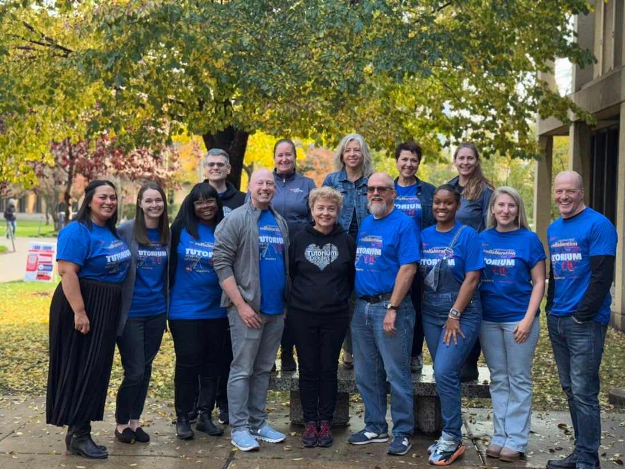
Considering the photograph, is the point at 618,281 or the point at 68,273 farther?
the point at 618,281

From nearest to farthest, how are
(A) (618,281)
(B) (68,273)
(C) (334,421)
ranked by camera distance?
(B) (68,273), (C) (334,421), (A) (618,281)

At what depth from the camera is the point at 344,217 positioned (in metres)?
6.28

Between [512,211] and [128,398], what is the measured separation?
3201mm

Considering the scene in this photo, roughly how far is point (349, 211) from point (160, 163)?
1820 cm

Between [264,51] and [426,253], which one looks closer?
[426,253]

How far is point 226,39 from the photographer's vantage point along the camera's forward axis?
396 inches

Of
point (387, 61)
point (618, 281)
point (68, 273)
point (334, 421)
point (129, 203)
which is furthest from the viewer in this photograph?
point (129, 203)

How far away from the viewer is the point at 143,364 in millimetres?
5996

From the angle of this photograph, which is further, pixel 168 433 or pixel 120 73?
pixel 120 73

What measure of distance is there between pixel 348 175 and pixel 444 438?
7.09 feet

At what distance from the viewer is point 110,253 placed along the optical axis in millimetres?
5660

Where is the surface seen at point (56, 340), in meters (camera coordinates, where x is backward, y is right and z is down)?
(-5.70, -1.85, 0.77)

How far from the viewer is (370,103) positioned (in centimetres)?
1151

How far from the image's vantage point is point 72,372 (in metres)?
5.72

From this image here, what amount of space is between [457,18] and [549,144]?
9.12m

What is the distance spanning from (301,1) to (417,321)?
17.4 ft

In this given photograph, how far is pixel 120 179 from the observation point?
34.3 metres

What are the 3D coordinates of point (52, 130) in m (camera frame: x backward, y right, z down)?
(-13.13, -4.32, -1.73)

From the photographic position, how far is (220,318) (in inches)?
240

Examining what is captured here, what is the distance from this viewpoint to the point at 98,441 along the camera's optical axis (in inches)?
244

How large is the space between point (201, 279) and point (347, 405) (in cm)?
174

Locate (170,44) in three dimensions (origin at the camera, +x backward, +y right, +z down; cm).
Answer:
(-987, -178, -237)
